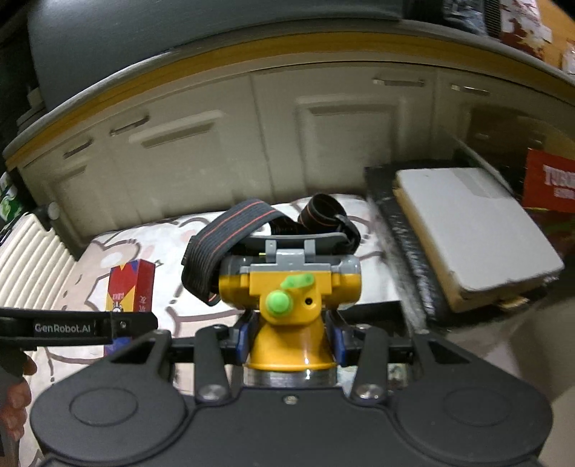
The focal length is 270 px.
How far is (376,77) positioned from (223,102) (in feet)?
0.923

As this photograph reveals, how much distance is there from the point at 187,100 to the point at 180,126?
0.192 ft

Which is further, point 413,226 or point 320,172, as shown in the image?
point 320,172

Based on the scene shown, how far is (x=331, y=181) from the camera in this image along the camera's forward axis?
55.1 centimetres

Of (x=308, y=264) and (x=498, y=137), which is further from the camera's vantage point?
(x=498, y=137)

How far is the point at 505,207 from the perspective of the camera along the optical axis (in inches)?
12.11

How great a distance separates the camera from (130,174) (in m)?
0.509

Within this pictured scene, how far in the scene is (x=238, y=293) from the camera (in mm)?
116

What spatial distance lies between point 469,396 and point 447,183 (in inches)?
15.80

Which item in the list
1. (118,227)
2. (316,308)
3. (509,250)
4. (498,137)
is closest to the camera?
(316,308)

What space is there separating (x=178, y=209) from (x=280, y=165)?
264 mm

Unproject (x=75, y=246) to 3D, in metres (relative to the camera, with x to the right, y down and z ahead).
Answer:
(-0.662, -0.013, 0.616)

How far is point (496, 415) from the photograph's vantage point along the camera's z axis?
0.038 m

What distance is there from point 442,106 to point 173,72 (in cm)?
50.9

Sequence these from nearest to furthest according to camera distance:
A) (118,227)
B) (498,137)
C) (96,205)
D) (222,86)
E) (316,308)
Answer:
1. (316,308)
2. (222,86)
3. (498,137)
4. (96,205)
5. (118,227)

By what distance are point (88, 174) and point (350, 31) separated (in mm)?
634

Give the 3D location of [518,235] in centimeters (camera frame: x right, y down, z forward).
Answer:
(30.2, -2.0, 26.6)

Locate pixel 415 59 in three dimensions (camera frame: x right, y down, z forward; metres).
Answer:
(0.219, -0.343, 0.353)

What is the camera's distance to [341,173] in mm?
536

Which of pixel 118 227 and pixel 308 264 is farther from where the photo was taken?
pixel 118 227

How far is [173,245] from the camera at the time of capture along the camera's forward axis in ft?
1.685

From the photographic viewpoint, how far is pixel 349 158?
0.514m

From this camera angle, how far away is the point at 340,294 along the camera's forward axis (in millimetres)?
116
